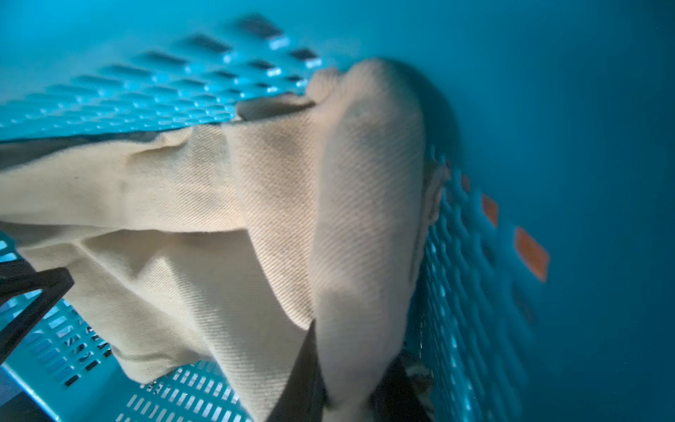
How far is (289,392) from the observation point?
6.0 centimetres

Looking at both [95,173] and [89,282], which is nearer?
[95,173]

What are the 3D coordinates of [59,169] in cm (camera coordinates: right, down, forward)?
(-16.1, -1.8, 13.7)

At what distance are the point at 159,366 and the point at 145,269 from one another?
5.41 inches

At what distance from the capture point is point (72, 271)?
0.626ft

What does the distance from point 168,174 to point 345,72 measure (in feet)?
0.349

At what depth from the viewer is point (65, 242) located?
0.169 meters

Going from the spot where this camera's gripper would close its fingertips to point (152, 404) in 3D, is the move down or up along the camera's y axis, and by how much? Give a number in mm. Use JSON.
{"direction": "down", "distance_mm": 125}

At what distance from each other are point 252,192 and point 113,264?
142 mm

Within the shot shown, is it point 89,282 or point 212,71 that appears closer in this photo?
point 212,71

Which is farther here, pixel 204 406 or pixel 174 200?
pixel 204 406

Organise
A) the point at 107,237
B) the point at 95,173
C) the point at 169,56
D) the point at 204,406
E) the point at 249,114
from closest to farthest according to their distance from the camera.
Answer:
the point at 169,56
the point at 249,114
the point at 95,173
the point at 107,237
the point at 204,406

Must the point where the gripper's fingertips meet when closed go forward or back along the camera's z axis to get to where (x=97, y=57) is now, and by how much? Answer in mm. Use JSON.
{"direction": "back", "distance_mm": 39}

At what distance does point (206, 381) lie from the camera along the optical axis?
0.227m

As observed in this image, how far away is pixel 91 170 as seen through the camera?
5.39 inches

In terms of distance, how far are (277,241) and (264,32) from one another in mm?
66

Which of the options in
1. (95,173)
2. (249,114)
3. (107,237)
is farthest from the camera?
(107,237)

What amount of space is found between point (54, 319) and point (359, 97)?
12.41 inches

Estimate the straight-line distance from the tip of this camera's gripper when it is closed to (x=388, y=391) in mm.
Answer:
39

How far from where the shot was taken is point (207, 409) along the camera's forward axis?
0.212 metres

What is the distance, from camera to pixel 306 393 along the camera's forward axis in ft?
0.192

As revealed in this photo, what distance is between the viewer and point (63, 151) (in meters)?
0.133

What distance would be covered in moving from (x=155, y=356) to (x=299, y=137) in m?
0.264

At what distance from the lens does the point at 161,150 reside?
4.99 inches

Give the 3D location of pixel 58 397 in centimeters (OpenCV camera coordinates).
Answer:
(-24.2, 15.8, 20.6)

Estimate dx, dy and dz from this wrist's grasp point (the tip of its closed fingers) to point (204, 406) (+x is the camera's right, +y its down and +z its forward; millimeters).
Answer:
(-120, 120, 118)

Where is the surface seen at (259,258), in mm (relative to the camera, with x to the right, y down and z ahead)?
(-32, 22, 101)
